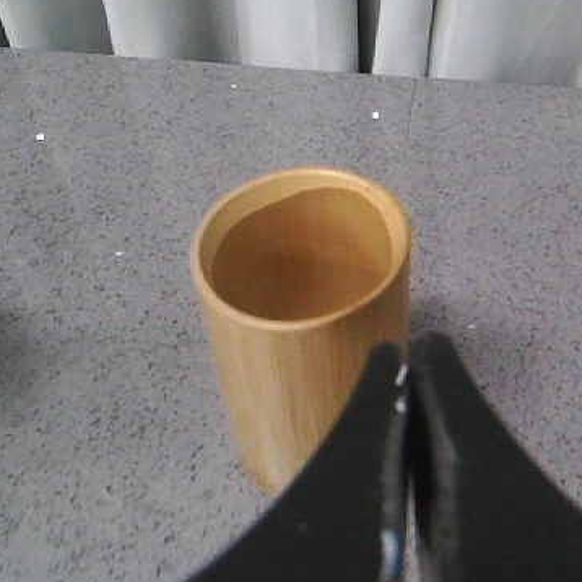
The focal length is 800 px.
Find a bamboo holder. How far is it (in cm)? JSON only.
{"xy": [301, 252], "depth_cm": 34.2}
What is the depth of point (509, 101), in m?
0.578
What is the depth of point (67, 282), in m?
0.443
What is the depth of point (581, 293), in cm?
44.6
